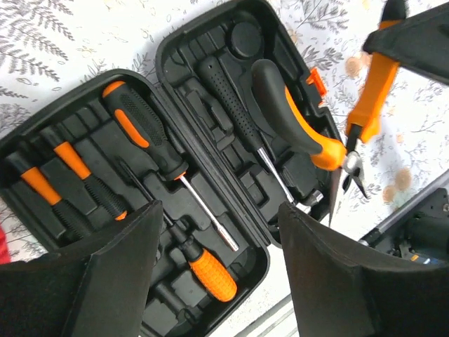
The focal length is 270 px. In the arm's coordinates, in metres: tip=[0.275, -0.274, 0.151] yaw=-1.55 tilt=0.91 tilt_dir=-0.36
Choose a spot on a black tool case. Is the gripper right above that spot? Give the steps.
Black tool case: at (242, 31)
Where the gripper would land: (168, 185)
Gap right in the picture ≈ 0.077 m
Gap up in the picture ≈ 0.153 m
Picture right, in the arm's axes = (cos(yaw), sin(yaw)) = (cos(-1.55), sin(-1.55)) = (0.021, -1.000)
Picture up, in the arm's axes = (-sin(yaw), cos(yaw)) = (1.000, 0.021)
Move = gap right * picture right + gap up * picture up = 0.077 * (0.021, -1.000) + 0.153 * (1.000, 0.021) = (0.155, -0.074) m
New position = tip + move = (0.275, -0.274) + (0.155, -0.074) = (0.430, -0.348) m
Distance to move = sqrt(0.155^2 + (-0.074)^2) = 0.172 m
Lined up (within 0.02 m)? 0.172 >= 0.02, so no
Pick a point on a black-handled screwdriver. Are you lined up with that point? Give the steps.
Black-handled screwdriver: at (133, 114)
Where the gripper would land: (168, 185)
Gap right in the picture ≈ -0.032 m
Gap up in the picture ≈ 0.062 m
Picture right, in the arm's axes = (cos(yaw), sin(yaw)) = (cos(-1.55), sin(-1.55)) = (0.021, -1.000)
Picture up, in the arm's axes = (-sin(yaw), cos(yaw)) = (1.000, 0.021)
Move = gap right * picture right + gap up * picture up = -0.032 * (0.021, -1.000) + 0.062 * (1.000, 0.021) = (0.061, 0.033) m
New position = tip + move = (0.275, -0.274) + (0.061, 0.033) = (0.336, -0.241) m
Distance to move = sqrt(0.061^2 + 0.033^2) = 0.069 m
Lined up (within 0.02 m)? 0.069 >= 0.02, so no
